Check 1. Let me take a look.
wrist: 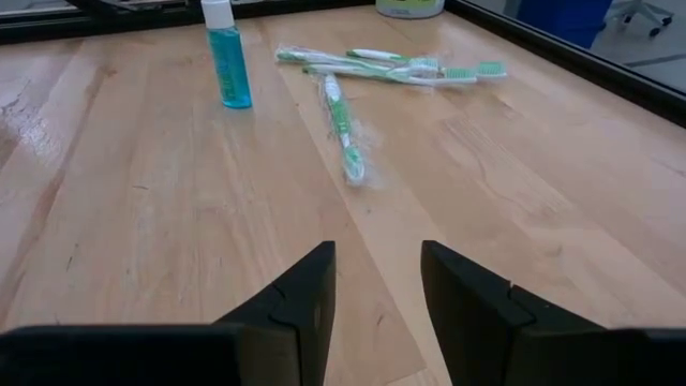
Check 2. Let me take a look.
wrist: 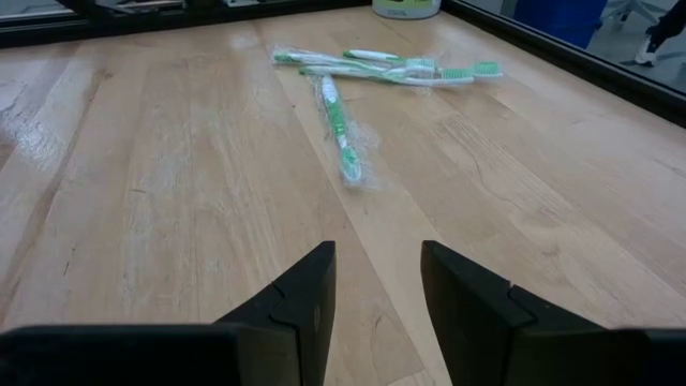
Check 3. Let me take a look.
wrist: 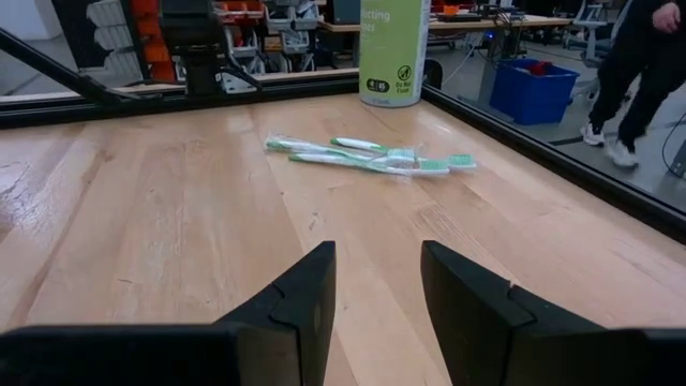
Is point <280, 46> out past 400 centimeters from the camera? No
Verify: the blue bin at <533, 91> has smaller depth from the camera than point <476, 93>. Yes
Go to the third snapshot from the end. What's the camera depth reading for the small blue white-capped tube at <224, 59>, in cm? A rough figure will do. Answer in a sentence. Its depth is about 30 centimeters.
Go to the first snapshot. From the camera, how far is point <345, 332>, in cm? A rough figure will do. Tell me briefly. Roughly 17 centimeters.
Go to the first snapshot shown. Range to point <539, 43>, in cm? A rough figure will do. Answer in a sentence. It's about 41 centimeters away.
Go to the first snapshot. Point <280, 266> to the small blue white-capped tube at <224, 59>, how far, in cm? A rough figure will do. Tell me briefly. Straight line: 20 centimeters.
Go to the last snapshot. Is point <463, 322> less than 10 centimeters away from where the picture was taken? Yes
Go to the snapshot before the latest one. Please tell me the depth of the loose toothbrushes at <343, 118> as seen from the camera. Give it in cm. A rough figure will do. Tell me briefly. Estimated at 30 centimeters.
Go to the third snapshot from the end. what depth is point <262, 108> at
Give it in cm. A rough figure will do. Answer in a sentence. Its depth is about 33 centimeters.
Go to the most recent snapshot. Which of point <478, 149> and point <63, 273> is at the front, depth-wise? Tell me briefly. point <63, 273>
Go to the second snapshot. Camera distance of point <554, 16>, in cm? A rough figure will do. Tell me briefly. About 226 centimeters.
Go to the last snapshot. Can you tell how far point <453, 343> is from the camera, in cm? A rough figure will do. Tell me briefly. Roughly 8 centimeters.
